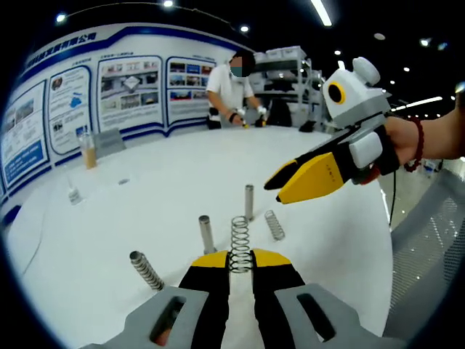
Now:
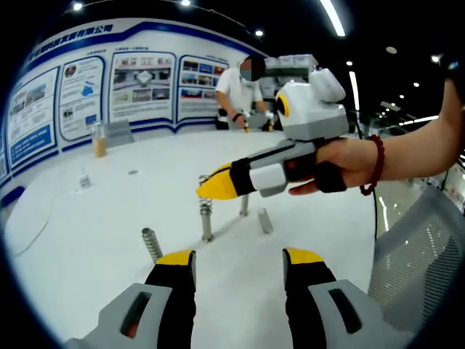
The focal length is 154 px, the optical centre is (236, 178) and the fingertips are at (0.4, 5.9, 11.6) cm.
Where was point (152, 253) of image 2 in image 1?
[146, 279]
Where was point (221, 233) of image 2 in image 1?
[226, 243]
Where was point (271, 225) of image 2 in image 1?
[282, 229]
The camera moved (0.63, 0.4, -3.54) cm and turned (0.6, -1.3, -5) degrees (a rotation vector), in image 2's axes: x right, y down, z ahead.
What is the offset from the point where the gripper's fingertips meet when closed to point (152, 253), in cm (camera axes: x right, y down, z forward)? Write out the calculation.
In image 1: (146, 279)
Lens distortion: too large to triangulate
Depth ≈ 14.8 cm
Right of the camera ≈ -10.0 cm
Down from the camera ≈ 8.9 cm
Offset = (right, down, depth) - fingertips = (-10.0, 8.9, 14.8) - (0.4, 5.9, 11.6) = (-10.4, 3.0, 3.2) cm
Between the fingers? no
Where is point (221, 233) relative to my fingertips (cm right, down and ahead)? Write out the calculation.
In image 1: (226, 243)
Lens distortion: too large to triangulate
Depth ≈ 22.8 cm
Right of the camera ≈ -2.2 cm
Down from the camera ≈ 8.5 cm
Offset = (right, down, depth) - fingertips = (-2.2, 8.5, 22.8) - (0.4, 5.9, 11.6) = (-2.6, 2.6, 11.2) cm
Between the fingers? no
